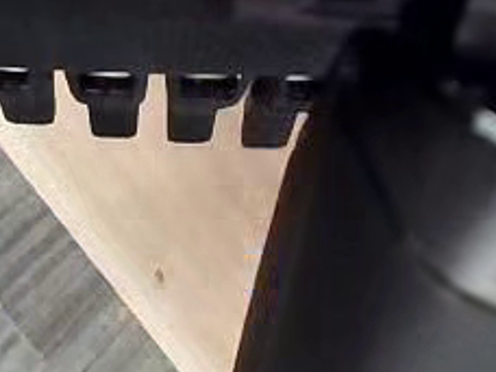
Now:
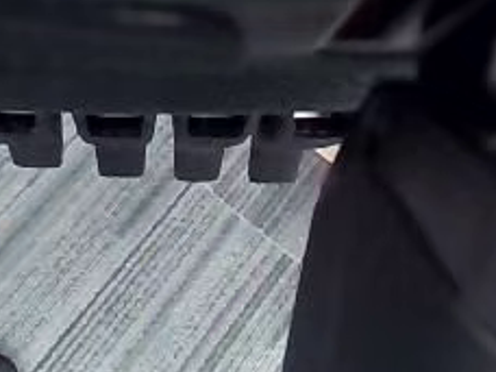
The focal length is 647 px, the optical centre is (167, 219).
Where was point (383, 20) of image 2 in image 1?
on the gripper
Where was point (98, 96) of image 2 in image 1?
on the gripper
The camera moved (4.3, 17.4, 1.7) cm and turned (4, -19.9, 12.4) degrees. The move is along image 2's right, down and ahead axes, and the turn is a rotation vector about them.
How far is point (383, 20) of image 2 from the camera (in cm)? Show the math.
In image 1: it moves with the camera, so can't triangulate
Depth ≈ 4.8 cm
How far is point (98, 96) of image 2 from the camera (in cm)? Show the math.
In image 1: it moves with the camera, so can't triangulate
Depth ≈ 7.6 cm
